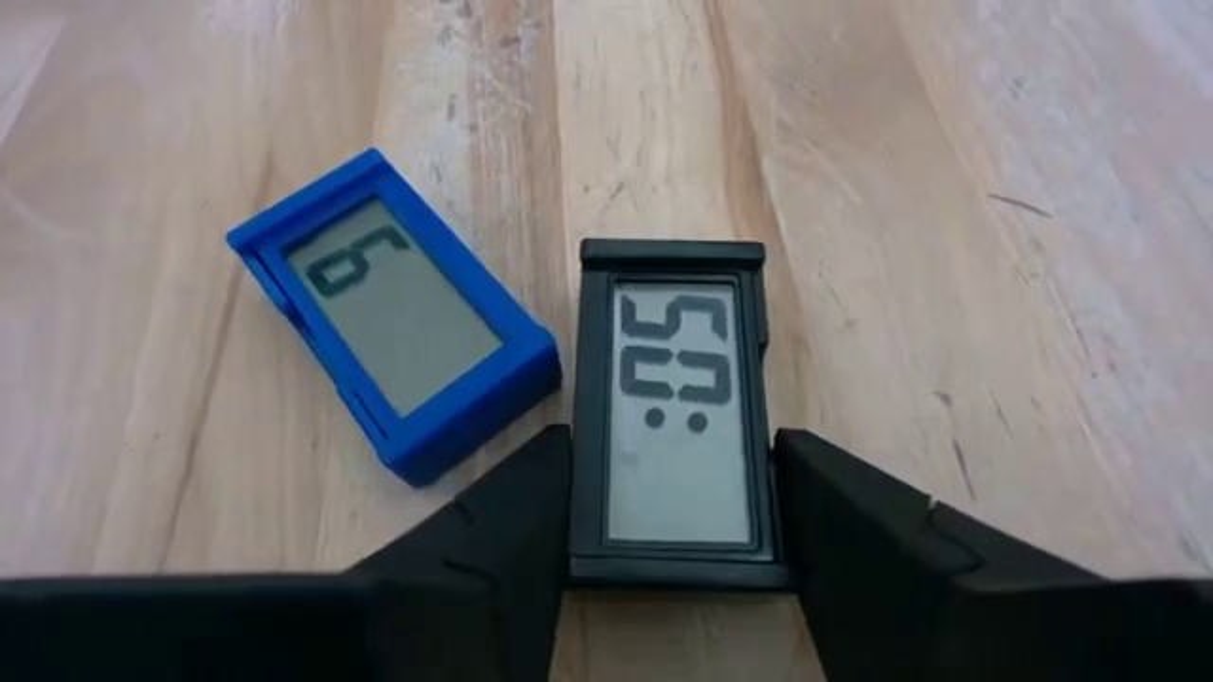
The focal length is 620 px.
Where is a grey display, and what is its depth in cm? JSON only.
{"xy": [679, 491], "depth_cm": 9.0}
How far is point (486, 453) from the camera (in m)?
0.100
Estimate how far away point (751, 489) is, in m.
0.090
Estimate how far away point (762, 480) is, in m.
0.091
